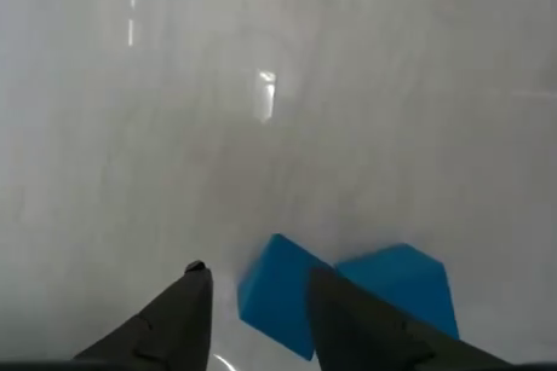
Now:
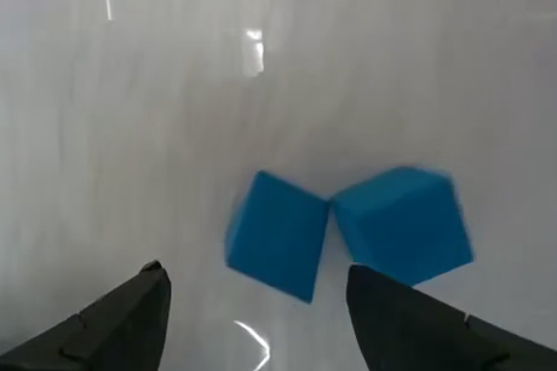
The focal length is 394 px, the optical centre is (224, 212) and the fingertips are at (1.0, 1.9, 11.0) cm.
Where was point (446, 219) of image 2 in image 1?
[436, 299]
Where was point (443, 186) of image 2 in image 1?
[437, 269]
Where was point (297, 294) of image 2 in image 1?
[297, 350]
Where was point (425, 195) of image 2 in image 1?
[419, 275]
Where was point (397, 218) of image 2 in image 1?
[393, 292]
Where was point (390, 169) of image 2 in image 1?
[390, 246]
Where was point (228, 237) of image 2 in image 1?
[242, 291]
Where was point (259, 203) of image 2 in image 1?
[274, 262]
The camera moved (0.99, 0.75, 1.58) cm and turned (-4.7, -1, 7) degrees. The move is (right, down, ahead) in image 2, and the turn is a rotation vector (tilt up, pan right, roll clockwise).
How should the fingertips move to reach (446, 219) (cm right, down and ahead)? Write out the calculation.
Same point in image 1: (436, 299)
Lens distortion: small
With the camera's turn undone = (436, 299) rotated by (4.7, 1, -7) degrees = (449, 240)
Parallax in y = 240 − 219 = 21 px
Pixels from centre = 240 − 212 = 28 px
Depth = (focal length × move down − pixels from centre × move ahead) ÷ parallax = (394 × 0.75 − 28 × 1.58) ÷ 21 = (295.5 − 44.24) ÷ 21 = 251.26 ÷ 21 = 12.0 cm
Right of the camera = (x − centre x) × depth ÷ focal length = (446 − 224) × 12.0 ÷ 394 = 6.8 cm
Down from the camera = (y − centre y) × depth ÷ focal length = (219 − 212) × 12.0 ÷ 394 = 0.2 cm
From the fingertips = (right, down, depth) − fingertips = (6.8, 0.2, 12.0) − (1.0, 1.9, 11.0) = (5.8, -1.7, 1.0) cm
Between the fingers? no
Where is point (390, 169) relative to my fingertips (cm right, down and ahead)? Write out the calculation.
Same point in image 1: (390, 246)
Lens distortion: small
With the camera's turn undone = (390, 246) rotated by (4.7, 1, -7) degrees = (399, 193)
Parallax in y = 193 − 169 = 24 px
Pixels from centre = 193 − 212 = -19 px
Depth = (focal length × move down − pixels from centre × move ahead) ÷ parallax = (394 × 0.75 − (-19) × 1.58) ÷ 24 = (295.5 − (-30.02)) ÷ 24 = 325.52 ÷ 24 = 13.6 cm
Right of the camera = (x − centre x) × depth ÷ focal length = (390 − 224) × 13.6 ÷ 394 = 5.7 cm
Down from the camera = (y − centre y) × depth ÷ focal length = (169 − 212) × 13.6 ÷ 394 = -1.5 cm
From the fingertips = (right, down, depth) − fingertips = (5.7, -1.5, 13.6) − (1.0, 1.9, 11.0) = (4.7, -3.4, 2.6) cm
Between the fingers? no
